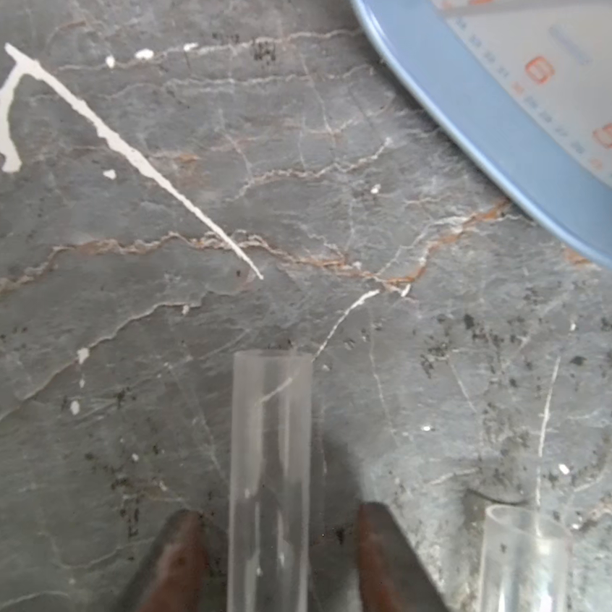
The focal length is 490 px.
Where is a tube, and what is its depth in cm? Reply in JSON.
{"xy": [270, 431], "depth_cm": 10.1}
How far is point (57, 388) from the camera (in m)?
0.099
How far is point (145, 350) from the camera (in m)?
0.100
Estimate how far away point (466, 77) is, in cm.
9.3
